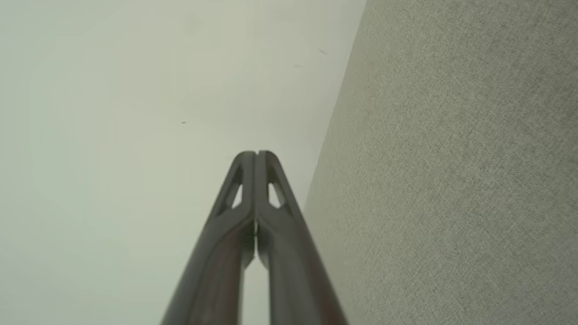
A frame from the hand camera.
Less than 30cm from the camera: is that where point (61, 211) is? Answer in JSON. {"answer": false}
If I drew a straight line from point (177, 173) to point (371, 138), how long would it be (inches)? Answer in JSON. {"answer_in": 20.1}
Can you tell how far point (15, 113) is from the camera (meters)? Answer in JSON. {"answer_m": 0.620}
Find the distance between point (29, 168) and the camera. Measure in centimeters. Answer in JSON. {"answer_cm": 69.0}
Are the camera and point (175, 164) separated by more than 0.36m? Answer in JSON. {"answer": true}
